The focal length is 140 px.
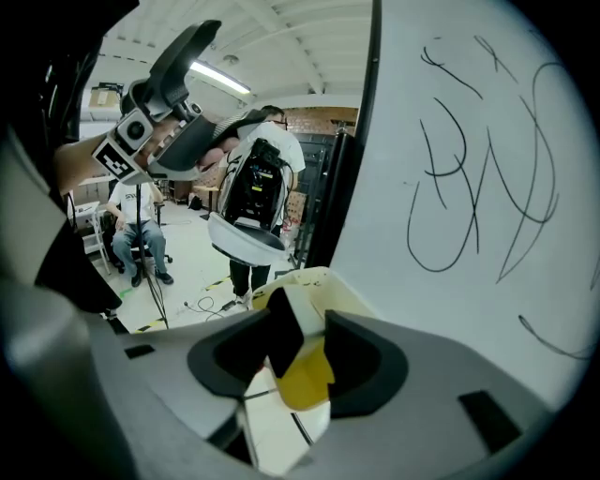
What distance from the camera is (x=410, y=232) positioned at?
98 mm

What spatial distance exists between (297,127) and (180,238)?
111.50 inches

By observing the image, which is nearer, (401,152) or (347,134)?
(401,152)

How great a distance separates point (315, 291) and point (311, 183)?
1457 millimetres

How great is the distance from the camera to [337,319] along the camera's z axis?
0.294 feet

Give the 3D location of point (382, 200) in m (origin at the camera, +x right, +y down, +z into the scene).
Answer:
(0.079, -0.036, 0.118)

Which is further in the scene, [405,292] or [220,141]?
[220,141]

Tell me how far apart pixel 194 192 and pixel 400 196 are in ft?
16.056

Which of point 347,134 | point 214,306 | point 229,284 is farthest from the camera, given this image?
point 229,284

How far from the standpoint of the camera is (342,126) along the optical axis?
3.706ft

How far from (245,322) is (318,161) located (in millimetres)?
1534

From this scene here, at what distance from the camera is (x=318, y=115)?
6.121 ft

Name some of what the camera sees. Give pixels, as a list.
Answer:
- eraser [286, 332]
- backpack [258, 187]

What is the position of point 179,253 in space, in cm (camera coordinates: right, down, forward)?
(-180.5, 22.5, 176.3)

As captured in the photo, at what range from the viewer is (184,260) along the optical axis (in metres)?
1.672

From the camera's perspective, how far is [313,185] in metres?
1.452

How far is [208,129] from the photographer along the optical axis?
0.387 feet

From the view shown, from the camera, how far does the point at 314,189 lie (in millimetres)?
1461
